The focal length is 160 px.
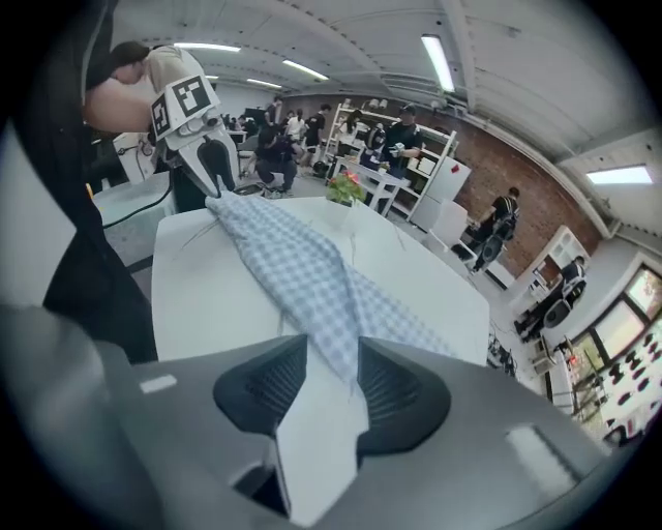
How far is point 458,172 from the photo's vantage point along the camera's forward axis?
2.14 meters

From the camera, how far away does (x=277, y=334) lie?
0.584 ft

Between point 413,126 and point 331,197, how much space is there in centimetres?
201.2

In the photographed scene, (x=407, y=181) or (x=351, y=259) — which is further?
(x=407, y=181)

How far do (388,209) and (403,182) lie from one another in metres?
1.35

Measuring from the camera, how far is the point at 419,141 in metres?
1.47

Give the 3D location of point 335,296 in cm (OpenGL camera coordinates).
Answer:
(0.1, -5.7, -24.3)

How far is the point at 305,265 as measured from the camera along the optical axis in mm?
270

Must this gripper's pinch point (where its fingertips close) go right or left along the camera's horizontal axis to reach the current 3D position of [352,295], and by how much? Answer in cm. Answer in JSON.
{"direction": "right", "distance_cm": 3.5}

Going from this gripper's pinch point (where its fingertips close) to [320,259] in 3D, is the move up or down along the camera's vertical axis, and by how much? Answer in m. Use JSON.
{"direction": "up", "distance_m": 0.055}

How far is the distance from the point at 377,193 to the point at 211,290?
1803 mm

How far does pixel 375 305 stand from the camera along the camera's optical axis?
0.819 feet

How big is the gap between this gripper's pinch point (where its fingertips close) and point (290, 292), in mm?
134

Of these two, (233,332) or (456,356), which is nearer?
(233,332)

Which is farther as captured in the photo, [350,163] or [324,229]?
[350,163]

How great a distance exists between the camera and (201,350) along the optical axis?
13.1 cm

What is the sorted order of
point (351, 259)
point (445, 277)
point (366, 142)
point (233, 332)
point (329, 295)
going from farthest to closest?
point (366, 142) > point (445, 277) > point (351, 259) > point (329, 295) > point (233, 332)

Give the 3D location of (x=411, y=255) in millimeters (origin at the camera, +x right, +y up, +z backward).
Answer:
(231, 16, -447)

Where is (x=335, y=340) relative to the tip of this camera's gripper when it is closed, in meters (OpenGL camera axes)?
(0.008, -0.057, -0.094)

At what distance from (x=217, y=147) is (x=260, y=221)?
0.568 ft

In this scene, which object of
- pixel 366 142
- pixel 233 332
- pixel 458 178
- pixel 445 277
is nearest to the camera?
pixel 233 332

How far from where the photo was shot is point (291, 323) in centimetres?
19.4

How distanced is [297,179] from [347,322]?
353.2 cm

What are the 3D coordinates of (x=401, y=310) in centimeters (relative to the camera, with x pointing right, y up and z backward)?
(12.0, -8.9, -26.0)

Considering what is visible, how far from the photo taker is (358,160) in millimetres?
1778

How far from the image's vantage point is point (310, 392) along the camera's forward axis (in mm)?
142

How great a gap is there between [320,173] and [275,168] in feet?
5.88
